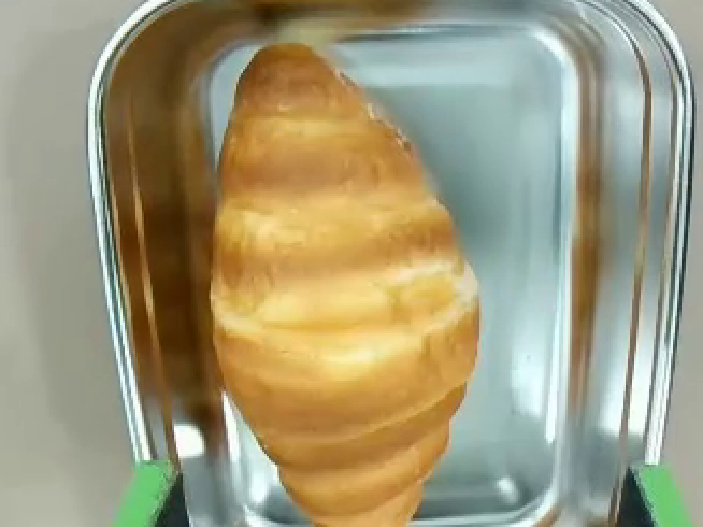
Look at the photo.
### How far is the spot at (261, 515) from where the picture was taken?
9.5 inches

### How far is the spot at (525, 345) from where the picture was taken?
8.9 inches

### How far is the spot at (76, 454) from where the picture was taken?
9.6 inches

### How far is the spot at (538, 246) from where the picture was taken?
8.5 inches

### How far is the spot at (587, 418) from where the picture was taken?
8.4 inches

### How far is the spot at (557, 267) from where the picture was taken?
8.6 inches

### Give me the depth of the spot at (175, 216).
8.0 inches

### What is the direct line distance between the spot at (525, 345) and the spot at (557, 267)?
1.0 inches

